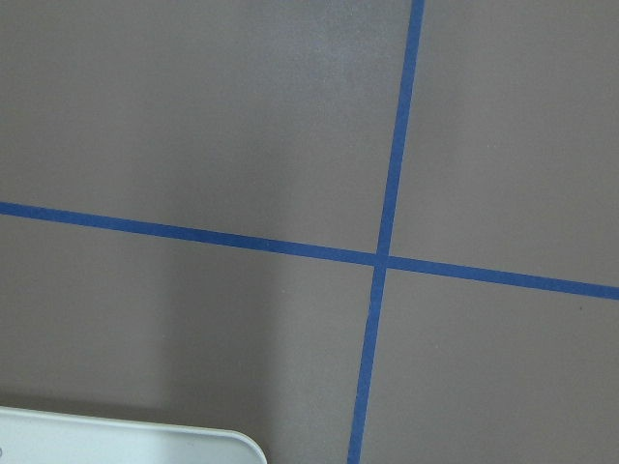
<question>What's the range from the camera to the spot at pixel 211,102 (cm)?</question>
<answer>36.2 cm.</answer>
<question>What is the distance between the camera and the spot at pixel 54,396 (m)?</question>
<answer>0.362 m.</answer>
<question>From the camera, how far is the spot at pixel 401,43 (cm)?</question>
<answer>36.1 cm.</answer>
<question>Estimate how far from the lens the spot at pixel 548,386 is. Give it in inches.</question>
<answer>14.2 in.</answer>
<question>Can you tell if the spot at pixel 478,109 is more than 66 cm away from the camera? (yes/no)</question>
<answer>No.</answer>
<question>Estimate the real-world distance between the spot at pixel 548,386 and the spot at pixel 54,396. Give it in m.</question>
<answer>0.401 m.</answer>
